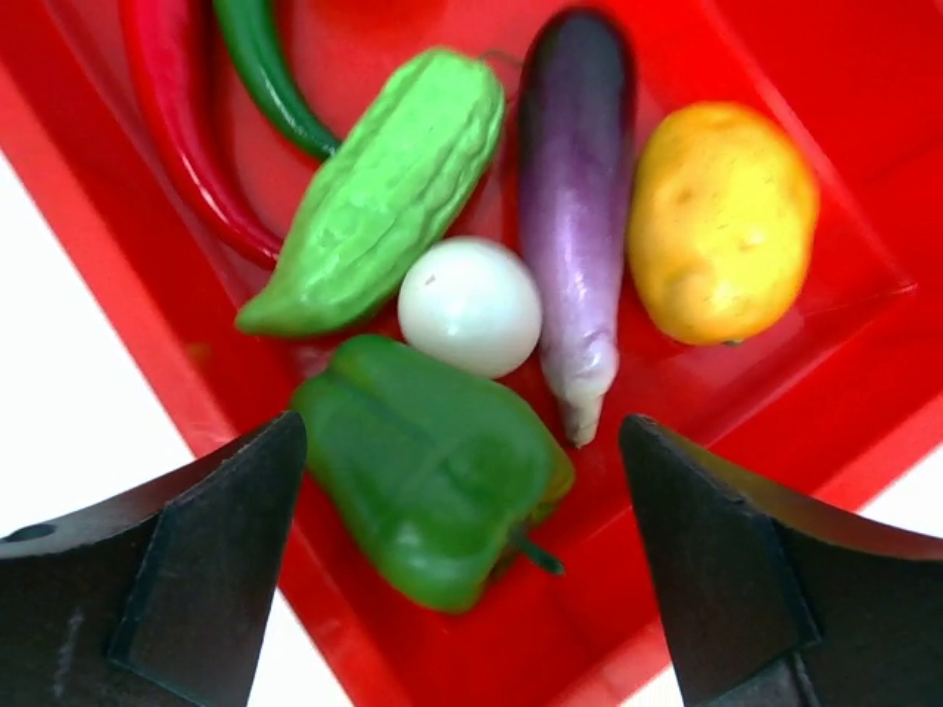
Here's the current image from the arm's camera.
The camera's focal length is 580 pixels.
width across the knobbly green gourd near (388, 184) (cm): 5
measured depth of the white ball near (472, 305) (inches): 8
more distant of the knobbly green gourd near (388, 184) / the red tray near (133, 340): knobbly green gourd
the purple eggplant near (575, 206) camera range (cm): 20
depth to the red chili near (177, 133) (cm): 22
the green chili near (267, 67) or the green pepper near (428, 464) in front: green pepper
